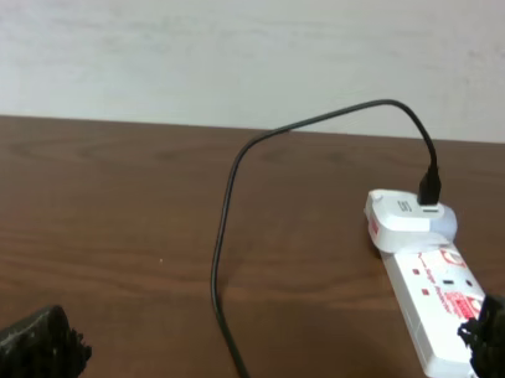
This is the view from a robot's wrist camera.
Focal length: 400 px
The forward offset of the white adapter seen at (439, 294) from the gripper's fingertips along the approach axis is 169 mm.
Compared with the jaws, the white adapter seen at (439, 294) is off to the right.
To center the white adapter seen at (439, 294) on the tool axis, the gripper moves 130 mm to the right and 123 mm down.
